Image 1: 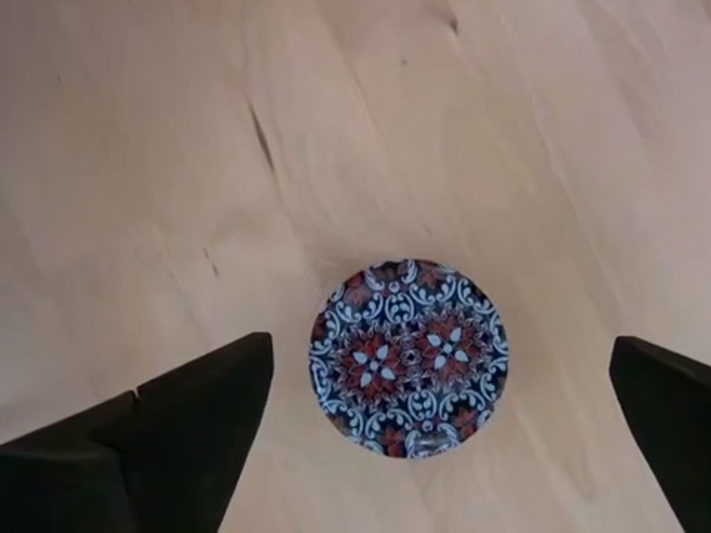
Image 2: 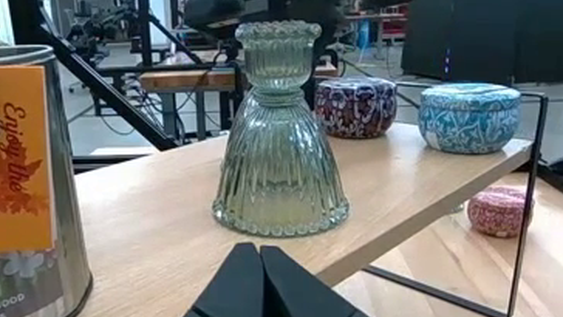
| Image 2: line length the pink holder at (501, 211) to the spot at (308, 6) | 31.3 centimetres |
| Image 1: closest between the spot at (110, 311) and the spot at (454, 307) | The spot at (454, 307) |
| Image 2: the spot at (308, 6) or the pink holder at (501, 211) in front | The spot at (308, 6) |
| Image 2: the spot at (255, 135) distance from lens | 24.3 centimetres |
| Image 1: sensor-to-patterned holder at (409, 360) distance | 14.5 centimetres |
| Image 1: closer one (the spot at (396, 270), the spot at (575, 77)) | The spot at (396, 270) |
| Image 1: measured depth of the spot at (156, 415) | 6.9 centimetres |
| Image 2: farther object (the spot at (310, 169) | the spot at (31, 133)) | The spot at (310, 169) |
